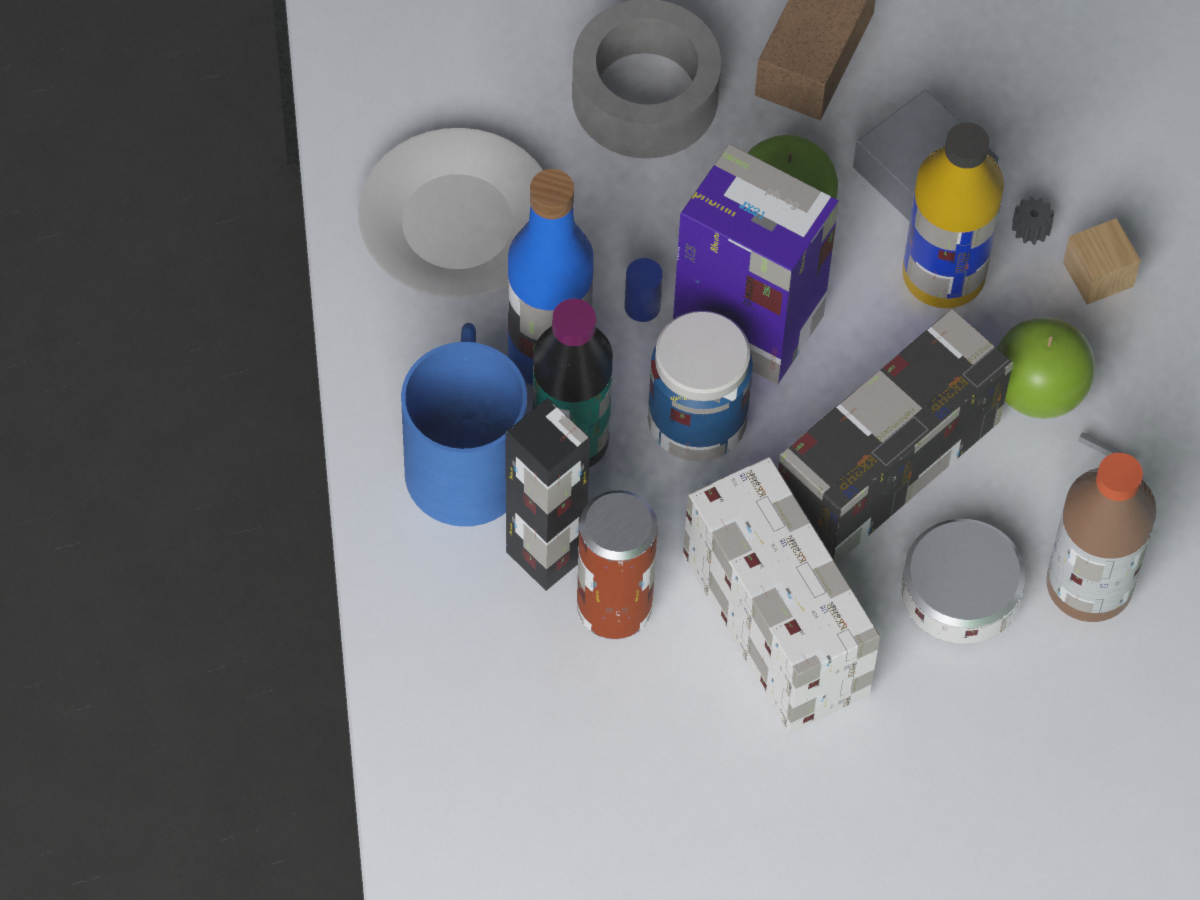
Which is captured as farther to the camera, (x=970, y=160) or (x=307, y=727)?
(x=307, y=727)

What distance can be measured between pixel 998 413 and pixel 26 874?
112.3 centimetres

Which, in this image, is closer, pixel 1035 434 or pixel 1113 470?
pixel 1113 470

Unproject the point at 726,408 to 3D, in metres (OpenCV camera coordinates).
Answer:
(0.089, -0.029, 2.998)

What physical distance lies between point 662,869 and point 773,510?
25.7cm

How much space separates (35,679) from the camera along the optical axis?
12.617 ft

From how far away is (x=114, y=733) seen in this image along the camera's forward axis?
382.3 cm

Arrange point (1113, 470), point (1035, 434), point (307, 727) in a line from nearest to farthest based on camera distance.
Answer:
1. point (1113, 470)
2. point (1035, 434)
3. point (307, 727)

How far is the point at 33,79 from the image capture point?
414.2 centimetres

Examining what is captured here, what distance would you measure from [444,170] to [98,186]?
0.989 meters

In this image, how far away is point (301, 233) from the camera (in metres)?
4.067

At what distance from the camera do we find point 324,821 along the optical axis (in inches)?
149.09

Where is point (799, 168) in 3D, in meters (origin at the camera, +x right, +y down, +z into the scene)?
(0.145, -0.204, 3.101)

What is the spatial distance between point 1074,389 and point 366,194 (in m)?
0.540

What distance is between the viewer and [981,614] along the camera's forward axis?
9.759 feet

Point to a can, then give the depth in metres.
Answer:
(963,581), 2.986 metres

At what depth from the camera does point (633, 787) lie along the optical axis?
2.947 metres

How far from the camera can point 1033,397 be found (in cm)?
304.0
